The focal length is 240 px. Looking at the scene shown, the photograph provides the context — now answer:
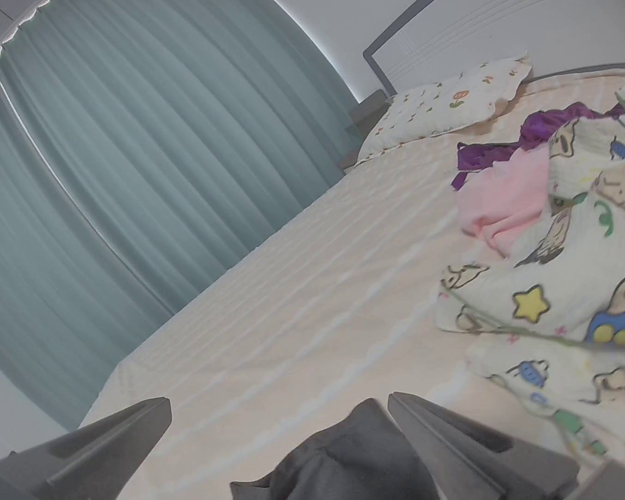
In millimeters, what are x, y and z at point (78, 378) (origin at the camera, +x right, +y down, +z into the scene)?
(-1705, 910, 1076)

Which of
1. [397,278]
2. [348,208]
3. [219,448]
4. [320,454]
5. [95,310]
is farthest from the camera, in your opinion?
[95,310]

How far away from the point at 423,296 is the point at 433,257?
0.203ft

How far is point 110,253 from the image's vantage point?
1077mm

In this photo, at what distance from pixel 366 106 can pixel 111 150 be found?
1453mm

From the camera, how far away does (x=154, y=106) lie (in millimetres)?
1040

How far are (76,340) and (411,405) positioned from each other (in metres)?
1.951

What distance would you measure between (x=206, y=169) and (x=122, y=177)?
47.8 cm

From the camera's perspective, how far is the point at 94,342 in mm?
1098

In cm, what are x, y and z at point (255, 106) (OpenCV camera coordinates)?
(-29.4, -81.8, 123.7)

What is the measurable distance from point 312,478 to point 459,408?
111 mm

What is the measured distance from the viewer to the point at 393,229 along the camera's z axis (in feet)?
1.305

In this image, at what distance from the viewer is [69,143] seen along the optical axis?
2.888 feet

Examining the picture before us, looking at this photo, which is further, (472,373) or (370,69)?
(370,69)

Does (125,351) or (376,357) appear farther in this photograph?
(125,351)

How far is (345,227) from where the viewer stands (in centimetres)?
54.1

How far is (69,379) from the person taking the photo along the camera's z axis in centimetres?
105.0

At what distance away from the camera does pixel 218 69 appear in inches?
44.04

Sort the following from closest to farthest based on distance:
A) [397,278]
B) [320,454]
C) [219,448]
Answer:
[320,454]
[219,448]
[397,278]

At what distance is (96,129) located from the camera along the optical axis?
0.935 meters

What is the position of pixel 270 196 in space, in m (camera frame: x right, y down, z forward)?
(-0.233, -0.303, 1.341)

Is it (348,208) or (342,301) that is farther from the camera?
(348,208)

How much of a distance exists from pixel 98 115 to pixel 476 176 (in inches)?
65.30
